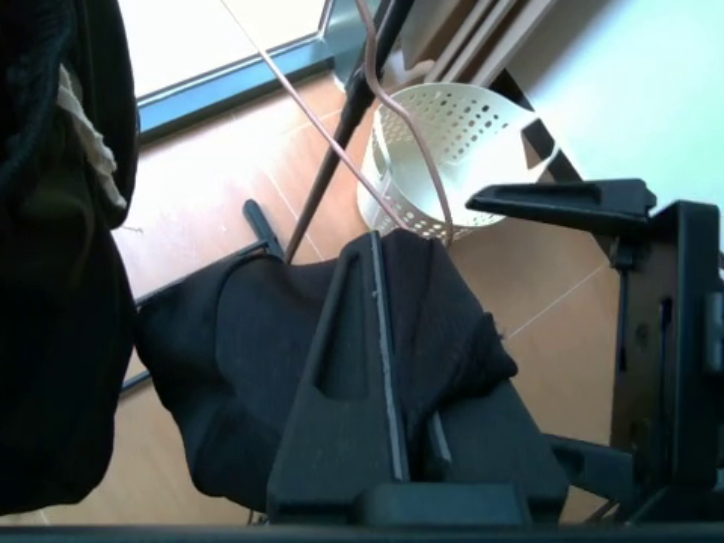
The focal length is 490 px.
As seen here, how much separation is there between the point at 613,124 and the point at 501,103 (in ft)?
1.257

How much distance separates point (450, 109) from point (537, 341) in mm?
695

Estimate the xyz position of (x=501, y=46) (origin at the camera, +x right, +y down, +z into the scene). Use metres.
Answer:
(0.344, -0.557, 1.206)

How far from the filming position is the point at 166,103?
45.49 inches

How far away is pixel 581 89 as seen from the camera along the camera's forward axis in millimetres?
1331

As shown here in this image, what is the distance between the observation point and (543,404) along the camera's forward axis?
136.5 centimetres

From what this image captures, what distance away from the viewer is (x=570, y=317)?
1461 mm

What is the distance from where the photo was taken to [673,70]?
113.8cm

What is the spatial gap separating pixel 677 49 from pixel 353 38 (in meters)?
0.742

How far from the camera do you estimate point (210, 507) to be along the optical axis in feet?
3.508

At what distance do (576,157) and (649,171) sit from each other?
8.12 inches

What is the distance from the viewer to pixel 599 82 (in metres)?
1.284

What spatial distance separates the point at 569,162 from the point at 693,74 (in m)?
0.412

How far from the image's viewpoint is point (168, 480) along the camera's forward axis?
106.0 centimetres

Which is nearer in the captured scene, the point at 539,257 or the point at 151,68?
the point at 151,68

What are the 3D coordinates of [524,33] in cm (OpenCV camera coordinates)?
(38.4, -56.3, 115.8)

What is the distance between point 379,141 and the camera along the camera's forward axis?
1.005 metres

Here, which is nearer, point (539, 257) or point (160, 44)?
point (160, 44)

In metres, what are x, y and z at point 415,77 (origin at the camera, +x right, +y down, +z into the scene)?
(0.149, -0.540, 1.360)

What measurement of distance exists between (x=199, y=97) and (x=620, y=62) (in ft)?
3.421
